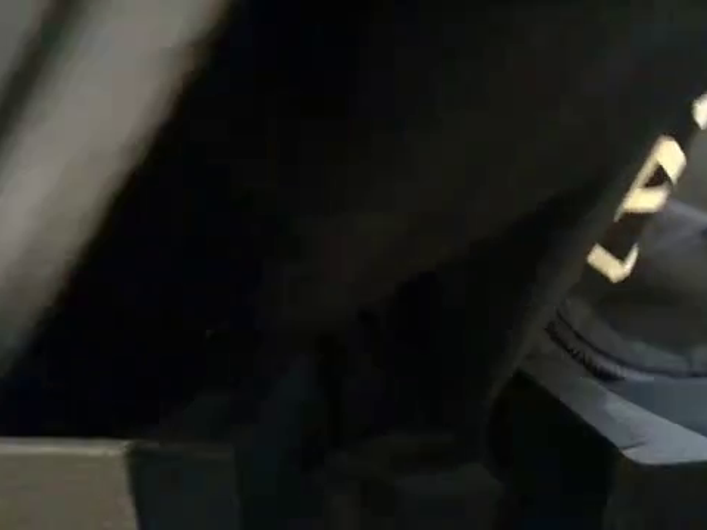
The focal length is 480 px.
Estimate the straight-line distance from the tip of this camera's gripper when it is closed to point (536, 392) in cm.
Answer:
3.9

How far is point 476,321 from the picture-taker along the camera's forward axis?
0.078 metres

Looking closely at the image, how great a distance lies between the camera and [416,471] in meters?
0.092

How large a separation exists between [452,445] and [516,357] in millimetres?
22

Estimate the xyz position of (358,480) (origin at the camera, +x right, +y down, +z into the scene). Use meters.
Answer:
(0.001, 0.043, 0.094)

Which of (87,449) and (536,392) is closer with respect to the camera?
(87,449)

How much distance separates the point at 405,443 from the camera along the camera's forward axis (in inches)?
3.61

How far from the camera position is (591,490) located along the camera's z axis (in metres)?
0.061

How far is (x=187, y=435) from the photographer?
2.35 inches

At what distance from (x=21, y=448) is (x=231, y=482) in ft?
0.075

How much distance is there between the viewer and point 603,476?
5.8cm

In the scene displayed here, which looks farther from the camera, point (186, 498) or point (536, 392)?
point (536, 392)

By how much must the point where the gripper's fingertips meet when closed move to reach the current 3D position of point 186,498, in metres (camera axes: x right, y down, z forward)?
(-0.024, 0.000, -0.069)

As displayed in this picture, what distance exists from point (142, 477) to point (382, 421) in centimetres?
6.2

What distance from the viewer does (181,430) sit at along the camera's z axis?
61 mm

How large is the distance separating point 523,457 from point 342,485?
36 millimetres

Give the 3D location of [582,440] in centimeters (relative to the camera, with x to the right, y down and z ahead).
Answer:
(3.0, 2.3, 6.3)

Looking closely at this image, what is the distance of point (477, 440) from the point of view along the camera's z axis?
0.288ft

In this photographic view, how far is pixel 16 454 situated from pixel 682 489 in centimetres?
5.9

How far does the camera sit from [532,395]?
76mm

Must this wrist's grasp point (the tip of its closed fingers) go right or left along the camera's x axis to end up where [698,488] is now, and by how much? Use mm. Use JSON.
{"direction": "right", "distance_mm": 23}

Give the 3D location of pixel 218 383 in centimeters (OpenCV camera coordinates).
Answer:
(-2.2, 2.0, 7.9)

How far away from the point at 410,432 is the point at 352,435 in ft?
0.037
